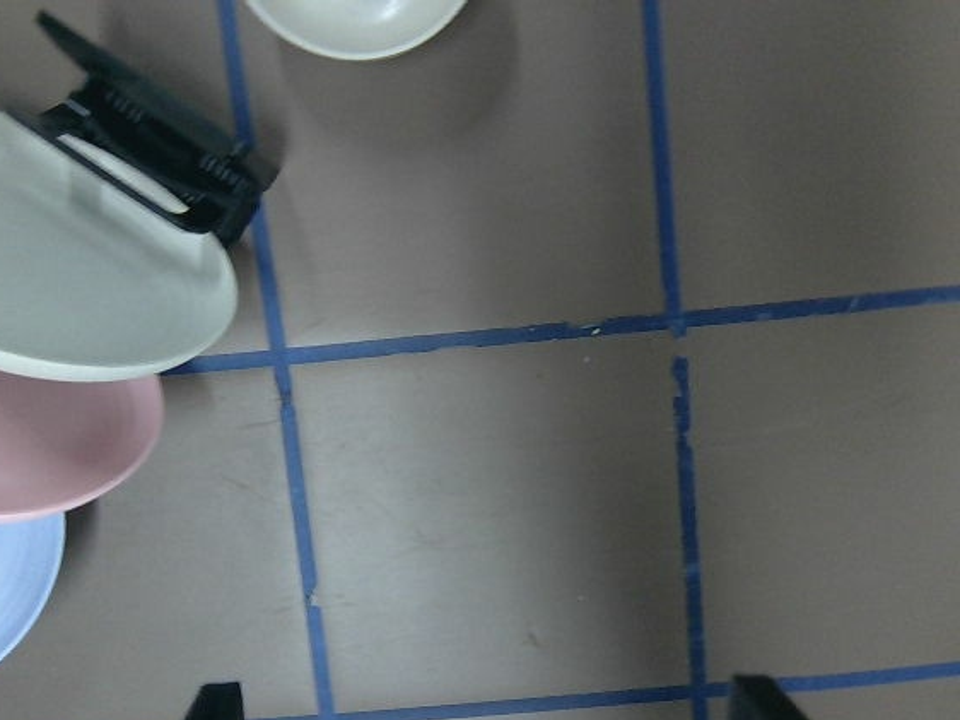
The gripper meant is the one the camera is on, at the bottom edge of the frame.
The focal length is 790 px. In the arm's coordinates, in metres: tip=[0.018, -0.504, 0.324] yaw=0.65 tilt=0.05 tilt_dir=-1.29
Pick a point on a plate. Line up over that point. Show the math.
Plate: at (12, 260)
Where the gripper would land: (447, 426)
Error right in the picture: about -0.216 m
Error up in the picture: about 0.099 m
Picture right, in the arm's axes = (cos(yaw), sin(yaw)) = (cos(0.65), sin(0.65)) = (0.796, 0.605)
Picture up, in the arm's axes = (-sin(yaw), cos(yaw)) = (-0.605, 0.796)
Move = error right * picture right + error up * picture up = -0.216 * (0.796, 0.605) + 0.099 * (-0.605, 0.796) = (-0.232, -0.052) m
Target = tip + move = (0.018, -0.504) + (-0.232, -0.052) = (-0.214, -0.556) m
Length of the move = sqrt((-0.232)^2 + (-0.052)^2) = 0.238 m
Lined up already (within 0.02 m)? 0.238 >= 0.02, so no
